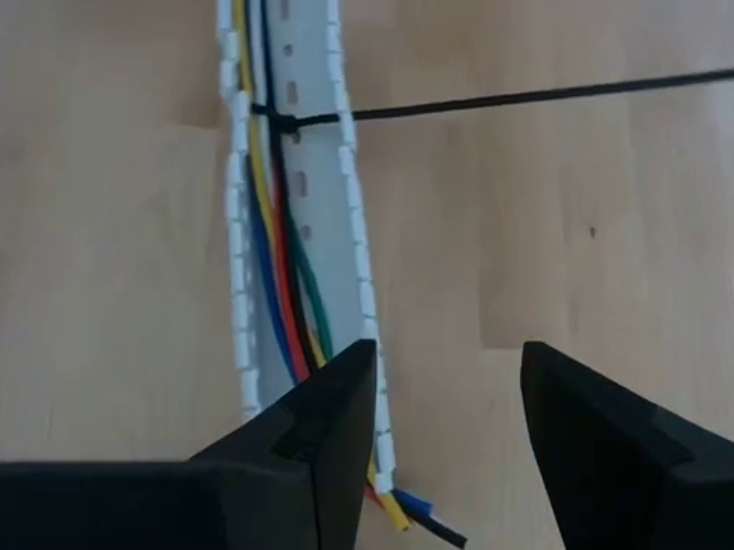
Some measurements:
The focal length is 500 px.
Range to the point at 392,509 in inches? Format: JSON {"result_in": 8.1}
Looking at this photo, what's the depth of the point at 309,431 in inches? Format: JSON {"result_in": 2.6}
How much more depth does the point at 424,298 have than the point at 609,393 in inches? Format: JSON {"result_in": 6.4}
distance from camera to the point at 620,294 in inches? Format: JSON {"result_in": 9.4}
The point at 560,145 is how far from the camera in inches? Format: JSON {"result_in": 10.2}
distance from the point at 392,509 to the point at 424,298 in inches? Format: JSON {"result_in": 3.7}
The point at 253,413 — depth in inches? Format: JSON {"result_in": 8.7}
